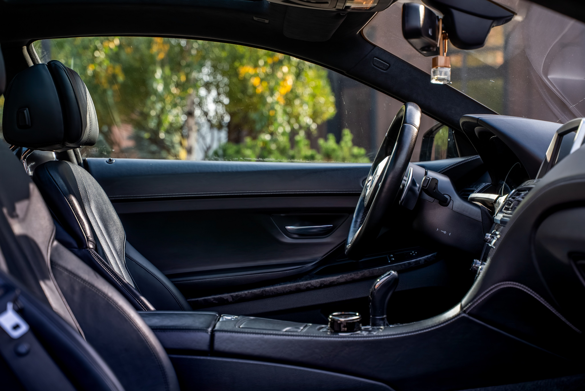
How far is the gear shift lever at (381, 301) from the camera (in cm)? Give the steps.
Edges: (389, 270), (377, 326)
Actual size ≈ 10.9 cm
Size in the image = √((389 − 377)² + (326 − 270)²) = 57 px
Focal length ≈ 990 px
Depth = focal length × actual size / size in the image = 990 × 10.9 / 57 = 189.3 cm
